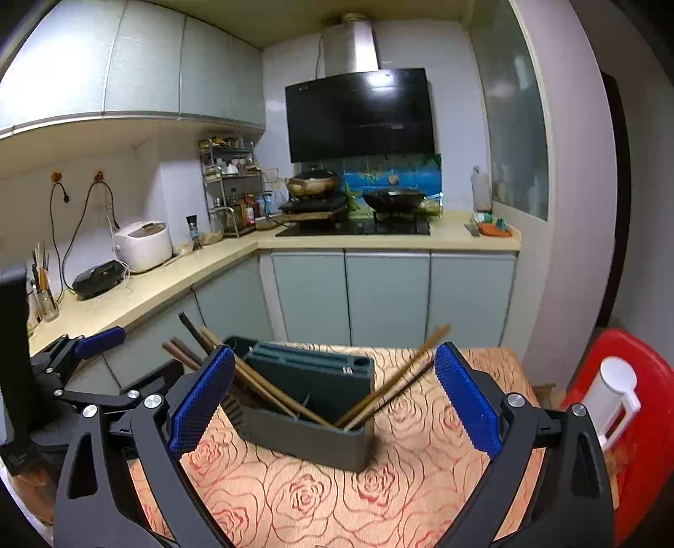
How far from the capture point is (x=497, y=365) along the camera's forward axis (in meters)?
0.433

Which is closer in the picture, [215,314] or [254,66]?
[215,314]

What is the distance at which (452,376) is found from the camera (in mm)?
98

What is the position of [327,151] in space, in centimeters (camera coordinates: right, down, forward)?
(-4.6, -72.3, 138.2)

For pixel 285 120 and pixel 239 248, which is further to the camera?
pixel 285 120

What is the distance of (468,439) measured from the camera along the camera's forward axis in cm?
29.8

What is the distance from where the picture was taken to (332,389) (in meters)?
0.278

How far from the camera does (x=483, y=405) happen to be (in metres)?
0.071

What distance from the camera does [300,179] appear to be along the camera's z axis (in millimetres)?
1220

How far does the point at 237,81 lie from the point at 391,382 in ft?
5.668

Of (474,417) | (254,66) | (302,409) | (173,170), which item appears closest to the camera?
(474,417)

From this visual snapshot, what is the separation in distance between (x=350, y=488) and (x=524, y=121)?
3.851ft

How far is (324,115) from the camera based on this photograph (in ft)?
4.244

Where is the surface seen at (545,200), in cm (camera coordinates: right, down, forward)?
(68.6, -24.6, 60.9)

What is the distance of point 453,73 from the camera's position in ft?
3.509

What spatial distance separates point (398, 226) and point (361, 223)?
0.657ft

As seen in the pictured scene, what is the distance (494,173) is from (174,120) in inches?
65.42
